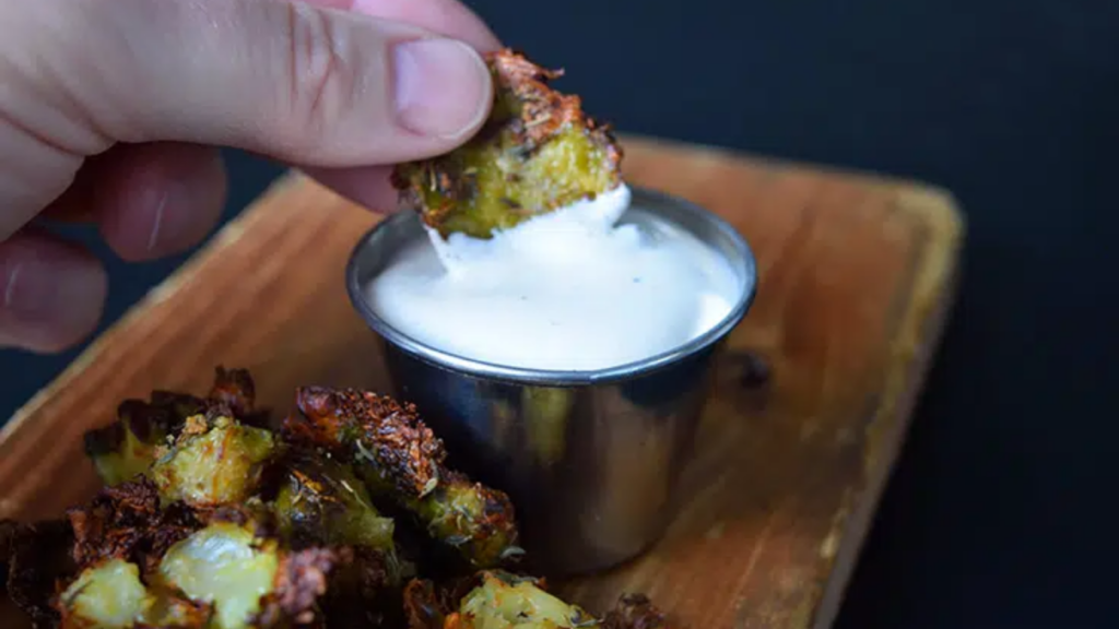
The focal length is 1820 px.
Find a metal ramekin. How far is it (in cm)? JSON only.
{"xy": [567, 419], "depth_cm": 27.3}
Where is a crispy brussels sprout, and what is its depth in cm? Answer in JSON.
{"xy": [408, 470], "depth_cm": 27.0}
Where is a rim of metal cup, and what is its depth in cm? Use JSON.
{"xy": [564, 374], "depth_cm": 26.5}
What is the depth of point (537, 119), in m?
0.292
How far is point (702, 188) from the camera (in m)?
0.399
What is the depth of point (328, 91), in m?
0.279
